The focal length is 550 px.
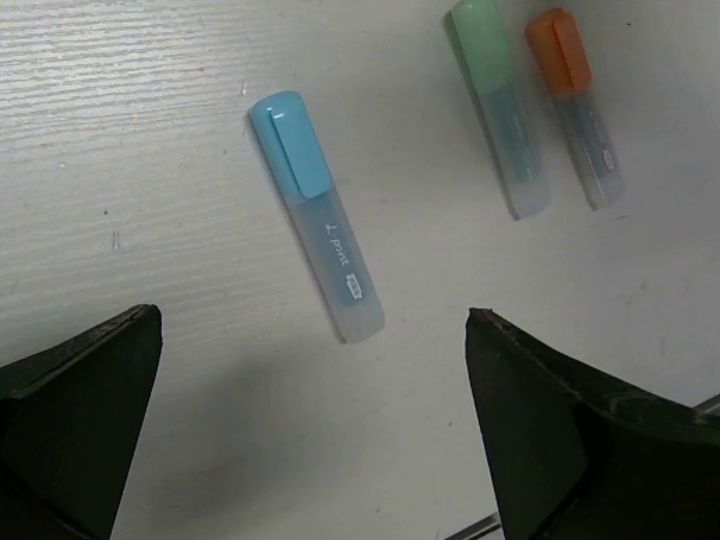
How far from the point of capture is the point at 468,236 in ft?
0.974

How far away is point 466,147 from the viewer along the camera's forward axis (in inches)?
11.39

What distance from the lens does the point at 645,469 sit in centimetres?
6.6

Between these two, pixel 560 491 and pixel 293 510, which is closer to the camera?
pixel 560 491

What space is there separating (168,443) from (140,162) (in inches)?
4.68

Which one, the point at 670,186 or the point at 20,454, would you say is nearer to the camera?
the point at 20,454

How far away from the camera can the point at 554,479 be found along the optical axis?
0.092 metres

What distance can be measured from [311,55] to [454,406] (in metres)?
0.197

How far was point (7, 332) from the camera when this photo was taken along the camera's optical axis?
0.197m

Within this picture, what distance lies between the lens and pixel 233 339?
0.240m

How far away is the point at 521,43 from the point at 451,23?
48 mm

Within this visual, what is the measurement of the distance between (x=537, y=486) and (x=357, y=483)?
0.199 m

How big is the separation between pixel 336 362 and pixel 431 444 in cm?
7.9

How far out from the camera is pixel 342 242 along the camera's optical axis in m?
0.246

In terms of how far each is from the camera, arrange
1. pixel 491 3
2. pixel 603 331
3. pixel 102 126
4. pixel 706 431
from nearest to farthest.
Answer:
pixel 706 431 < pixel 102 126 < pixel 491 3 < pixel 603 331

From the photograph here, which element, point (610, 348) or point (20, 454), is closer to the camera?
point (20, 454)

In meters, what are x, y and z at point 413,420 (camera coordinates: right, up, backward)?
(0.028, -0.080, -0.294)

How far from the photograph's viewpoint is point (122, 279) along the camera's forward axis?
21.5 cm

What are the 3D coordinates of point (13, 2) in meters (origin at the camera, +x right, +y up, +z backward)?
(-0.124, 0.096, -0.185)

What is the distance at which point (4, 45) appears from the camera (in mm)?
186

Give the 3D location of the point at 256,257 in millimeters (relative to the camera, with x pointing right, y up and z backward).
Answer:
(-46, 6, -241)

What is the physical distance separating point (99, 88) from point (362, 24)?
121mm

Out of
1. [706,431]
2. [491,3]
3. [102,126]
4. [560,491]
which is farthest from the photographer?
[491,3]
